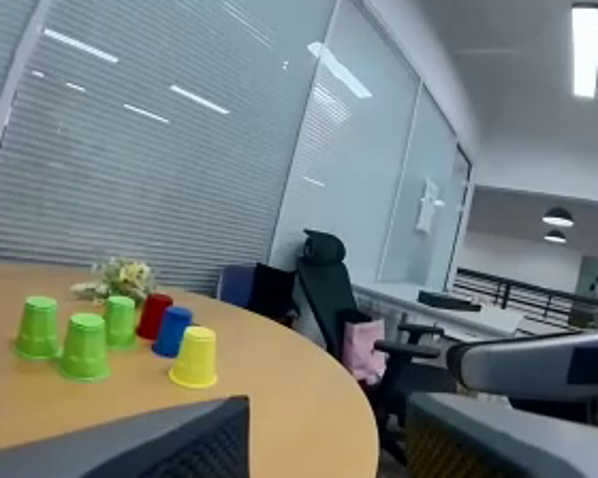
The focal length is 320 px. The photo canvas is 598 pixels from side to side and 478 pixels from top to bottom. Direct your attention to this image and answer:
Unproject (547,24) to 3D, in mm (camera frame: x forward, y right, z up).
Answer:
(2100, 2195, 2002)

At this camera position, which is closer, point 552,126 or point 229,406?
point 229,406

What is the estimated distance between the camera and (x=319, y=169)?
1624mm

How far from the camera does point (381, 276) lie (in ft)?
7.59

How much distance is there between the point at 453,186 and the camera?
3.33 meters

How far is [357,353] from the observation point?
1315 millimetres

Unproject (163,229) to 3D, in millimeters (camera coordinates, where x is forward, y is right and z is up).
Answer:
(1109, -477, 34)

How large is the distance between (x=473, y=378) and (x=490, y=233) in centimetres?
541.0

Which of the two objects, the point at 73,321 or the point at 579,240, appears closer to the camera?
the point at 73,321

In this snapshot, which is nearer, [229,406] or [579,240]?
[229,406]

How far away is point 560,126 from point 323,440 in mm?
4623

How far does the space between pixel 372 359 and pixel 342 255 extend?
562mm

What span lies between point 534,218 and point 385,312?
406.9 centimetres

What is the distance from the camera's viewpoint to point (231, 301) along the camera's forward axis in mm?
1227

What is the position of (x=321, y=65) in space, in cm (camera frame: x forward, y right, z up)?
(149.8, 9.6, 87.1)

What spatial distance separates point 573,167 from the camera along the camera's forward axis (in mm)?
3068

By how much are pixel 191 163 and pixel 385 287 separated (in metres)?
1.50

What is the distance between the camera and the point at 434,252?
10.271 feet

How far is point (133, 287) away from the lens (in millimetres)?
729

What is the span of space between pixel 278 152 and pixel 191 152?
419mm

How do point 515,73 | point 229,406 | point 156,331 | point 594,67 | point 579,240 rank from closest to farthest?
point 229,406 → point 156,331 → point 594,67 → point 515,73 → point 579,240

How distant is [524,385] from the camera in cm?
12.7

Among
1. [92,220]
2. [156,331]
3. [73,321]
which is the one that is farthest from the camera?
[92,220]
